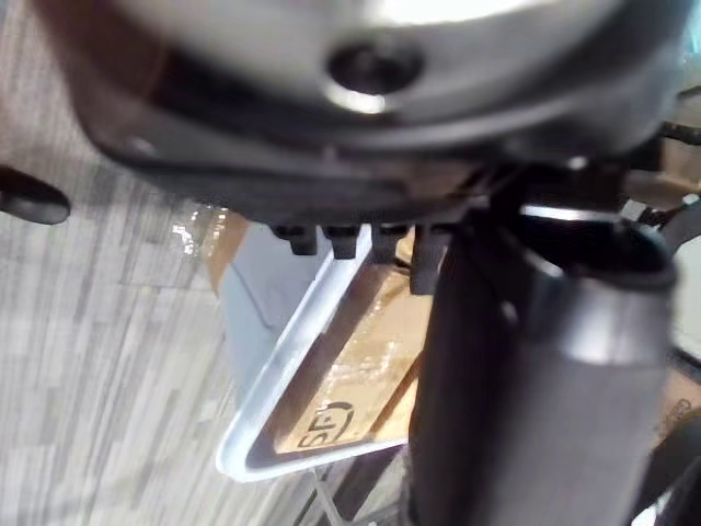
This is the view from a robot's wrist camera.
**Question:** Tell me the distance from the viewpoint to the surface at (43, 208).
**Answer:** 21.5 in or so.

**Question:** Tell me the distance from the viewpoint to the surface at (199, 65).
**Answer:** 1.4 in or so.

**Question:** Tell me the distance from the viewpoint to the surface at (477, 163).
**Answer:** 1.6 in or so.

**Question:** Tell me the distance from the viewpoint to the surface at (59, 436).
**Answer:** 34.1 in or so.

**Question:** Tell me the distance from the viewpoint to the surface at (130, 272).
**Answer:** 27.6 in or so.

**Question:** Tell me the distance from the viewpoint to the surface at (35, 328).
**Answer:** 26.3 in or so.

